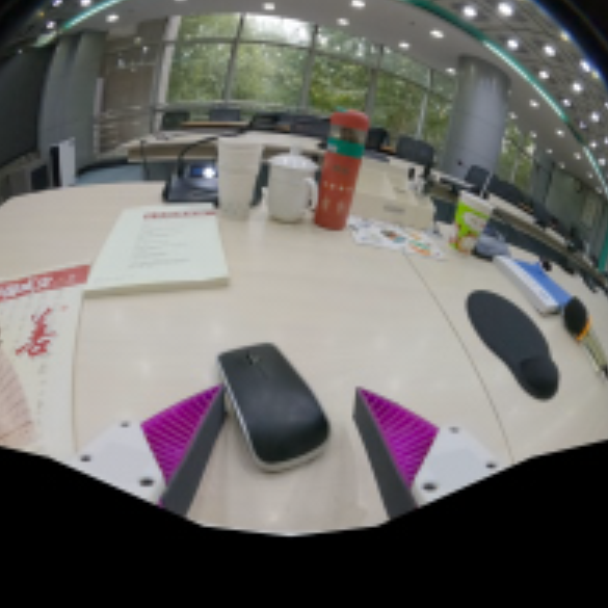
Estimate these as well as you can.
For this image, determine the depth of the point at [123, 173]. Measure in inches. 123.8 in
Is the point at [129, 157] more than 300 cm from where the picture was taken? no
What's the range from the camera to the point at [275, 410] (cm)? 16.9 cm
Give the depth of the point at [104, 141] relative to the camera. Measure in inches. 135.1 in
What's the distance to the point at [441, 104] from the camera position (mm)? 4193 mm
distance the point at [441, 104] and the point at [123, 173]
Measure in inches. 254.1 in
